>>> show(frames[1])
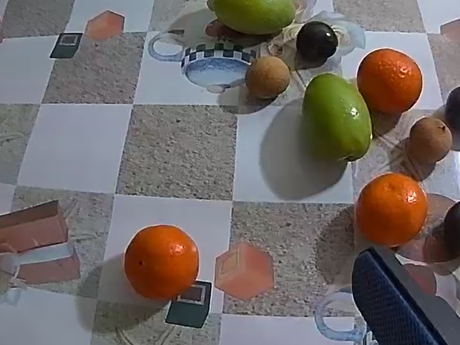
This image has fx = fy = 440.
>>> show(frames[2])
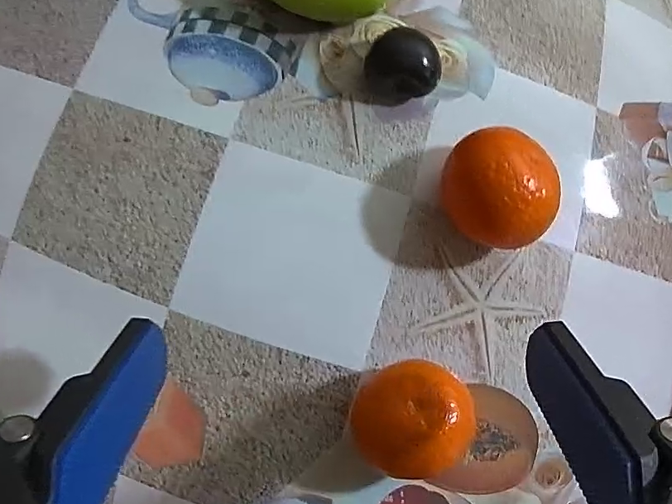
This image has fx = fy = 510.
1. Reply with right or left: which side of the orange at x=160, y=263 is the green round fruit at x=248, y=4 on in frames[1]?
Right
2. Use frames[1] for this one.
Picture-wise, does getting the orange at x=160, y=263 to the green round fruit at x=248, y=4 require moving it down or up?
Up
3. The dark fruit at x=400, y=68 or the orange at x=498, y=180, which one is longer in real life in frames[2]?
The orange
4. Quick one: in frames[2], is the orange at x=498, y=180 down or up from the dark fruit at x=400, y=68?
Down
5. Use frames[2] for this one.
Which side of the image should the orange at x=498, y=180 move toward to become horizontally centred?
Left
